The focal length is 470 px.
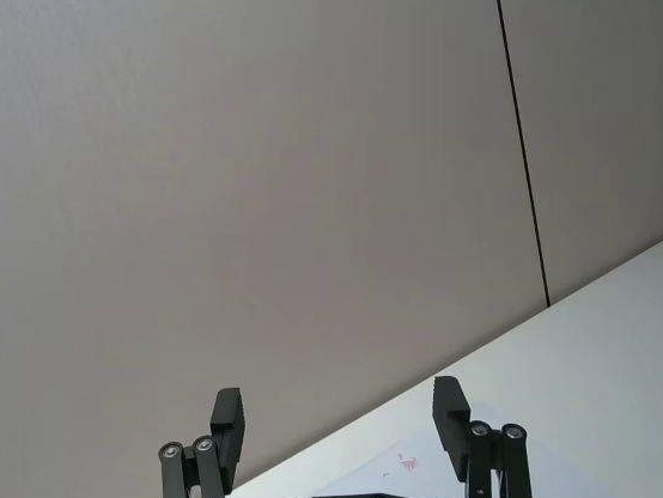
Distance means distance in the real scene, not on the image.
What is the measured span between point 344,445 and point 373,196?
22.7cm

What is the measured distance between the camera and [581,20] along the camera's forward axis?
55.4 centimetres

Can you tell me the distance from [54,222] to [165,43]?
0.158 m

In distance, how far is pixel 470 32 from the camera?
1.592 ft

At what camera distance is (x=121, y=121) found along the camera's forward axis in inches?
13.63

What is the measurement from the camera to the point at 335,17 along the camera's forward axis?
1.356 ft

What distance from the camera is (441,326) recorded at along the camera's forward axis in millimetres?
527

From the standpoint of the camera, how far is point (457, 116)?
0.493 meters

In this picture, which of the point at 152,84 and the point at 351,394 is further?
the point at 351,394

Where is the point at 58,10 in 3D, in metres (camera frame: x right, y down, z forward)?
(-0.190, -0.166, 0.316)

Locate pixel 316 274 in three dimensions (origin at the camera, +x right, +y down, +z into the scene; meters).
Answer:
(-0.014, 0.024, 0.444)

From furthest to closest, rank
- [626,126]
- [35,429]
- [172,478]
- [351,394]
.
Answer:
[626,126] → [351,394] → [35,429] → [172,478]

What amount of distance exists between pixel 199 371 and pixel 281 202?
16.4 cm

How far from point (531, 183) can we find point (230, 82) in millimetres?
369

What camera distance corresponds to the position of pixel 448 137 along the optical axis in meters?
0.491

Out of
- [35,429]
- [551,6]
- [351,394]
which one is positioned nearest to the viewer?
[35,429]

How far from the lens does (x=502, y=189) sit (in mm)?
538

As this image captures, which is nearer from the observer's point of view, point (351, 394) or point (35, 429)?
point (35, 429)

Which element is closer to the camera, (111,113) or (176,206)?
(111,113)

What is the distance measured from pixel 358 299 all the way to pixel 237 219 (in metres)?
0.149

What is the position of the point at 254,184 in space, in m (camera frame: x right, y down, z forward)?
(-0.066, -0.055, 0.402)

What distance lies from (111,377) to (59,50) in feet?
0.820

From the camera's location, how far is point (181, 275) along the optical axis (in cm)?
38.6
